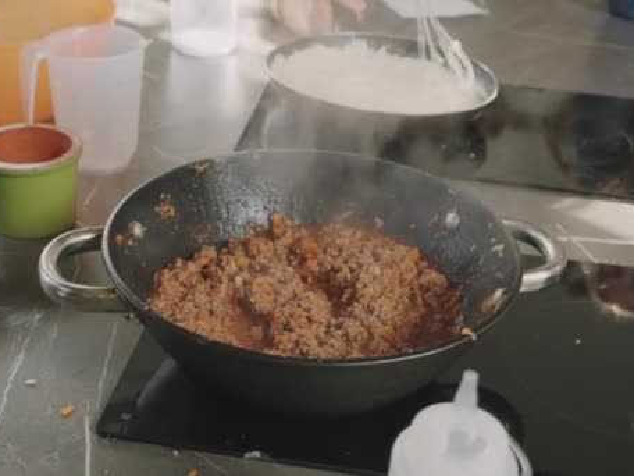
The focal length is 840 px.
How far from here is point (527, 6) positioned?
2.08 meters

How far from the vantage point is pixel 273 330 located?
34.1 inches

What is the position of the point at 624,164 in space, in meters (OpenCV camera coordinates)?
(0.50, -0.12, 1.37)

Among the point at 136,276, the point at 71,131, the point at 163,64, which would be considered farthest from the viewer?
the point at 163,64

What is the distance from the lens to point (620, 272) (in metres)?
1.11

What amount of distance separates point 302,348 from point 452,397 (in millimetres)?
170

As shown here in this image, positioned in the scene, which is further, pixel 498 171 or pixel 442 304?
pixel 498 171

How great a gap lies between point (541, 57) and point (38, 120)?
3.45 ft

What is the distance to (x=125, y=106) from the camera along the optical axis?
124cm

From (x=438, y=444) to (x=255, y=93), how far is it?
3.43 feet

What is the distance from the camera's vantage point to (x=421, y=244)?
102cm

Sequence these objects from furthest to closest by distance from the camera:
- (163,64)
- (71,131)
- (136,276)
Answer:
(163,64) → (71,131) → (136,276)

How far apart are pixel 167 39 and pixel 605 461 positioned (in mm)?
1255

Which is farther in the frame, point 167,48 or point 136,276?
point 167,48

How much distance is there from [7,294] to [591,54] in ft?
4.46

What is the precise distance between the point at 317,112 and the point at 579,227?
424mm

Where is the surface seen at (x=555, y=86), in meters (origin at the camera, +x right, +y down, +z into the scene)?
(0.47, -0.30, 1.65)

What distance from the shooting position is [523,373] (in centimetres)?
92

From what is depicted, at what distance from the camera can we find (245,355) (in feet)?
2.26

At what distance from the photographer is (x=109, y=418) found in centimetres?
81

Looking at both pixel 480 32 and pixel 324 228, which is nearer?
pixel 324 228

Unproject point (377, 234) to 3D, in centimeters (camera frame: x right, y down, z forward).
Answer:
(8, 0, 106)

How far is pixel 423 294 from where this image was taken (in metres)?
0.95
